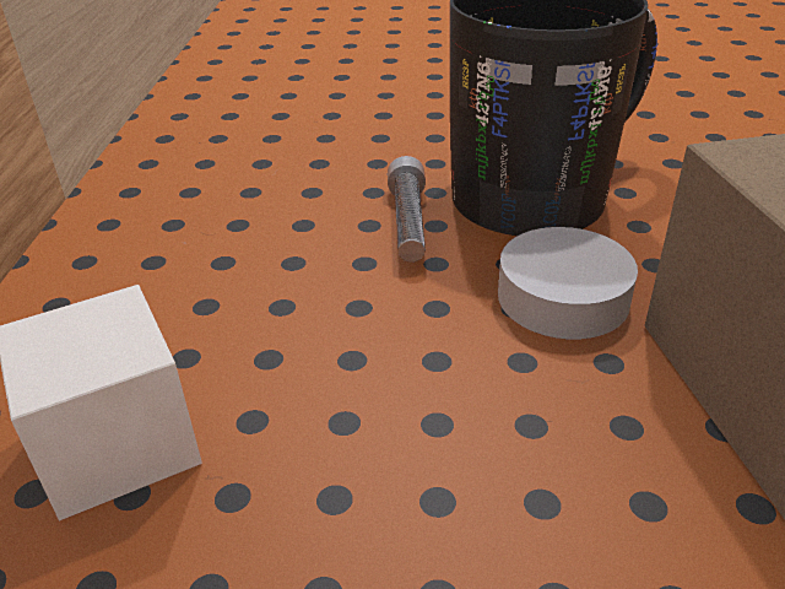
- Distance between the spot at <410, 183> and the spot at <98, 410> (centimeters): 19 cm
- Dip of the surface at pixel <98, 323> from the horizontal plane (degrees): 0°
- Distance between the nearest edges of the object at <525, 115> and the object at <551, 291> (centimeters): 2 cm
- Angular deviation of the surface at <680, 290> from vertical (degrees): 0°
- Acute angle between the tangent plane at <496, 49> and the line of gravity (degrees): 1°
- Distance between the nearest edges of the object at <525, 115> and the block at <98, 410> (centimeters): 16 cm
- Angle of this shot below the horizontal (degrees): 37°
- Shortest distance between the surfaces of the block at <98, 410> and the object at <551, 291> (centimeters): 13 cm
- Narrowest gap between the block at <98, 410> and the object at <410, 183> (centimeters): 11 cm
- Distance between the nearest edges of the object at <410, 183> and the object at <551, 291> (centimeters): 3 cm
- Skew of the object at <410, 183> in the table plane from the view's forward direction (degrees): 0°
